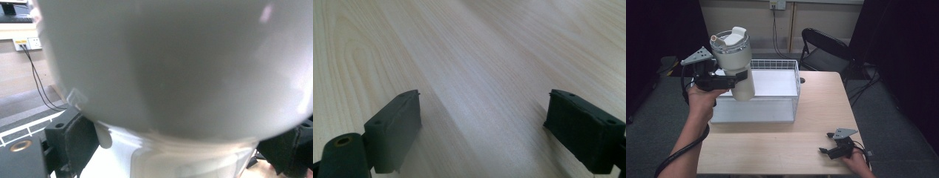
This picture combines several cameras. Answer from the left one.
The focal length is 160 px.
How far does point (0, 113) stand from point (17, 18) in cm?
76.0

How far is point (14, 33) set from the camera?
111.7 centimetres

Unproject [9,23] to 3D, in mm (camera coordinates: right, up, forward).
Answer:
(-997, 443, 1079)

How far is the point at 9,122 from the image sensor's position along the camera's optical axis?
1.28 m

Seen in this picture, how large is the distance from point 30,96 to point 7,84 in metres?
0.20

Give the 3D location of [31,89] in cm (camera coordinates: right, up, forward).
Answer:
(-106.7, -0.2, 135.3)

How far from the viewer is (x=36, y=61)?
1297mm

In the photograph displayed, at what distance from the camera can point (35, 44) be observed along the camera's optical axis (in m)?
1.23

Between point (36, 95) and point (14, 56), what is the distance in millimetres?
378

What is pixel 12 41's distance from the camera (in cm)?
113.2

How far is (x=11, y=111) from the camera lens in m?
1.33

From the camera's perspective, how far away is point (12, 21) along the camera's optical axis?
109.1cm

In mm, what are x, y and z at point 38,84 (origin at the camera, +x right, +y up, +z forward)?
(-1022, 43, 1378)

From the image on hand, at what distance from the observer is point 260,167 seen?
0.44 metres

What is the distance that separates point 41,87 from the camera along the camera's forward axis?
1.41 meters
